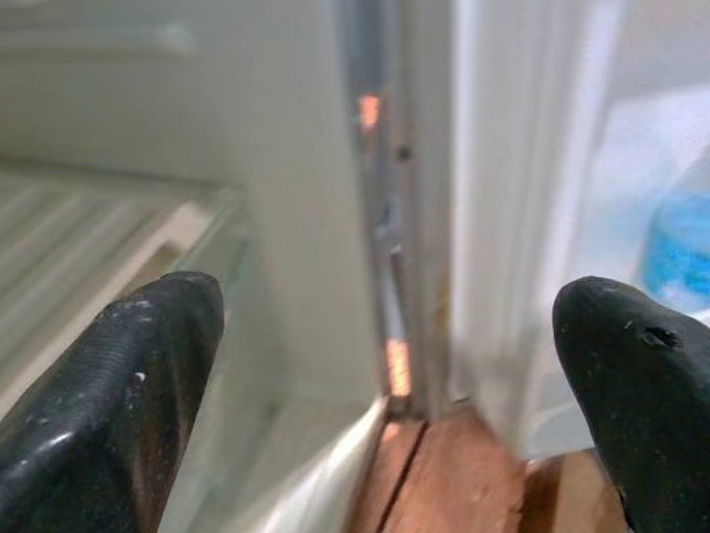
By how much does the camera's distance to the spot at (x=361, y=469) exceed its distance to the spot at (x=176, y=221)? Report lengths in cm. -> 12.7cm
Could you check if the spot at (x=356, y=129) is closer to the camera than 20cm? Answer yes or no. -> no
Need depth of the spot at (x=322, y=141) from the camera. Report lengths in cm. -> 30.0cm
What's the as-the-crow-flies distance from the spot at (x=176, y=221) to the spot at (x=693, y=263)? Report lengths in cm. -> 30.1cm
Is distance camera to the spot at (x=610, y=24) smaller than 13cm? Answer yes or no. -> no
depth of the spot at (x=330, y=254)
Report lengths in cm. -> 36.2cm
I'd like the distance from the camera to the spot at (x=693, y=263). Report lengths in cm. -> 31.6cm
